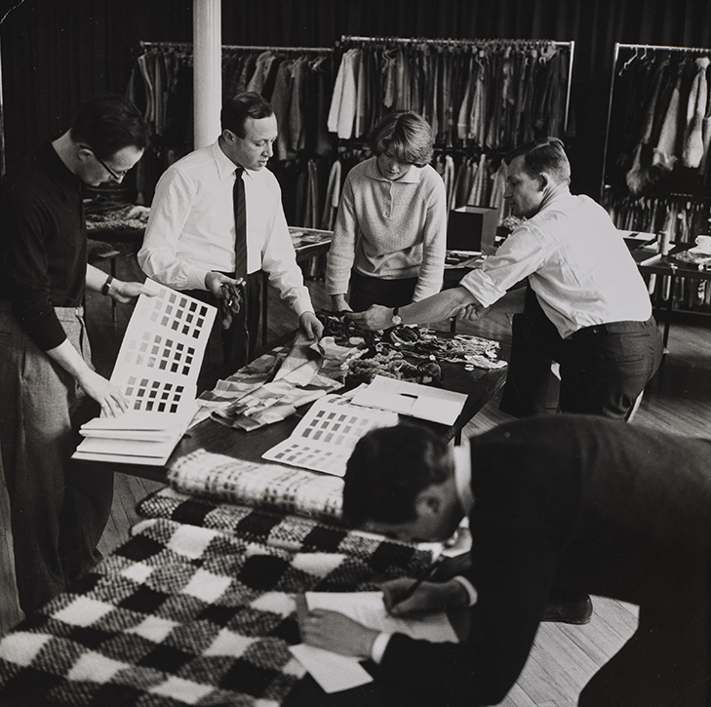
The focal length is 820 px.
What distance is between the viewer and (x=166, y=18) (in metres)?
7.79

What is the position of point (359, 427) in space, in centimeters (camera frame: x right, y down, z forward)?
(1, 19, 216)

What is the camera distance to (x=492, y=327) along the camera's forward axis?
6.01 m

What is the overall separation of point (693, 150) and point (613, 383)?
397cm

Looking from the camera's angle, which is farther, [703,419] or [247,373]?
[703,419]

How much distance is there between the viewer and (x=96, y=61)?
8273mm

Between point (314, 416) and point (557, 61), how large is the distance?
500cm

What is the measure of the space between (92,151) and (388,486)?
122 cm

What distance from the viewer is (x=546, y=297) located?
2766 millimetres

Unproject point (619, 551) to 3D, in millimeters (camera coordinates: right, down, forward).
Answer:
(512, 383, 1594)

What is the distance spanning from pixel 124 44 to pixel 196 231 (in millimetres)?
5918

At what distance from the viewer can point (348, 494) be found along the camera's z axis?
1407mm

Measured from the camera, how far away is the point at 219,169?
9.71 feet

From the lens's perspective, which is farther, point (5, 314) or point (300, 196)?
point (300, 196)

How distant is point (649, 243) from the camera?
5.44 metres

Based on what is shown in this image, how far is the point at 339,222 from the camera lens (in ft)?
11.5

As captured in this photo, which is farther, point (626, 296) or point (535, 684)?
point (626, 296)

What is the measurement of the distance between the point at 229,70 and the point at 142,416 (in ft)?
19.6

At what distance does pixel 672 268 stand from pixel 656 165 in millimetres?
1767

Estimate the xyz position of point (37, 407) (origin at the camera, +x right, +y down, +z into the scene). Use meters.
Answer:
(-0.85, 0.14, 2.20)

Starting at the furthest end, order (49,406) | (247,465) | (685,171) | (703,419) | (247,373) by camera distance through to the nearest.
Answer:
1. (685,171)
2. (703,419)
3. (247,373)
4. (49,406)
5. (247,465)

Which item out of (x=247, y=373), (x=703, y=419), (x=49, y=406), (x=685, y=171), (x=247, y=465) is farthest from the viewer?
(x=685, y=171)

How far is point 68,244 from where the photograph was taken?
2.14 metres
